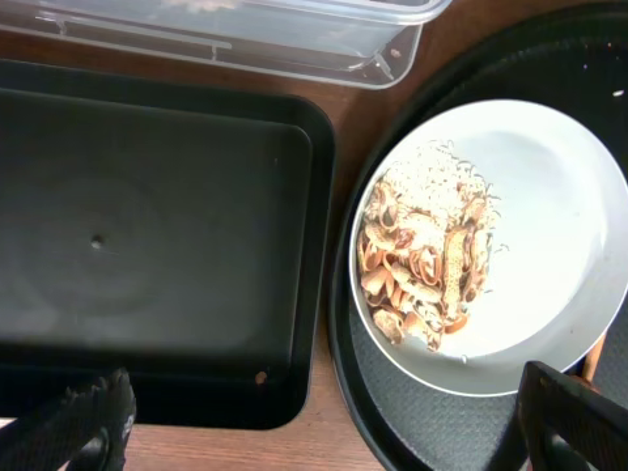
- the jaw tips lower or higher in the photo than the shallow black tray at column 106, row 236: lower
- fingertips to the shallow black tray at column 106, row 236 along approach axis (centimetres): 15.9
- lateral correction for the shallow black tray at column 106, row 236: left
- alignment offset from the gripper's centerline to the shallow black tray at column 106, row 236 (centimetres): 13.5 to the left; 4.0 down
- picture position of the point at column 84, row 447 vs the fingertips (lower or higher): lower
